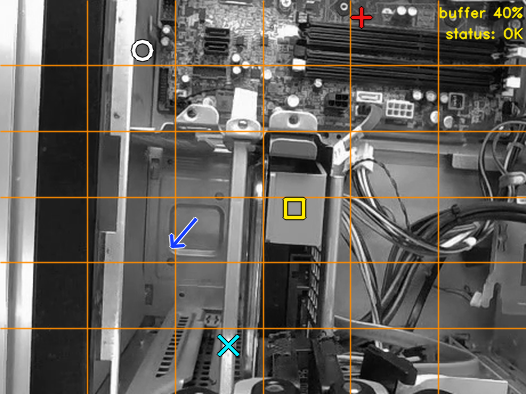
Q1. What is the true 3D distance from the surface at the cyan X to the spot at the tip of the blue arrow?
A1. about 15.9 cm

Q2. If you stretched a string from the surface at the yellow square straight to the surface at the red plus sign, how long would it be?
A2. about 19.3 cm

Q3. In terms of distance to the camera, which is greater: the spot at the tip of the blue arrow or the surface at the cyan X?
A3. the spot at the tip of the blue arrow

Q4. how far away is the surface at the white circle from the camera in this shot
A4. about 26.0 cm

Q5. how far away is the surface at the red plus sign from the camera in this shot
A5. about 30.0 cm

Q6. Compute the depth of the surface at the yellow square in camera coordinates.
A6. about 16.4 cm

